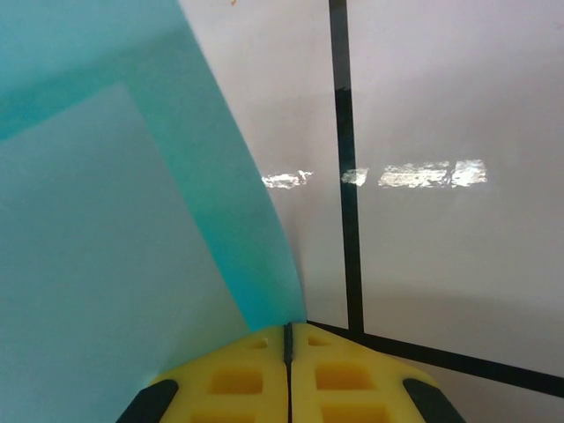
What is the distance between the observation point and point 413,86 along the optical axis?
6.7 centimetres

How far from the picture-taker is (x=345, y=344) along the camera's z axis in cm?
7.6

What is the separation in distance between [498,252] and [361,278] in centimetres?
2.8

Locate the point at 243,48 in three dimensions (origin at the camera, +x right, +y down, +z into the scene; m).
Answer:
(-0.010, -0.042, 0.087)

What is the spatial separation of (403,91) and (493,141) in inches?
0.75

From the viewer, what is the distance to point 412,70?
6.6 centimetres

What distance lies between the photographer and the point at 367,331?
8.2 centimetres

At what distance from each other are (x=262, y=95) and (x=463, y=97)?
4.6cm

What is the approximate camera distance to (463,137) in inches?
2.51

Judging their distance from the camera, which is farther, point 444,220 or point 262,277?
point 262,277

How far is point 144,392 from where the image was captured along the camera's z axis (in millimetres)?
60

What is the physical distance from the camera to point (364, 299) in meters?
0.08

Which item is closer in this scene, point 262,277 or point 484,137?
point 484,137

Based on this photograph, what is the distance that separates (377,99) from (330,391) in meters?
0.06

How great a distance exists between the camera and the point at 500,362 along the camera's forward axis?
0.07 metres

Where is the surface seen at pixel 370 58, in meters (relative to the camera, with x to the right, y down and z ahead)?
(0.018, -0.032, 0.070)

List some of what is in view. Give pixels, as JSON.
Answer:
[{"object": "sheet", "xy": [106, 220]}]
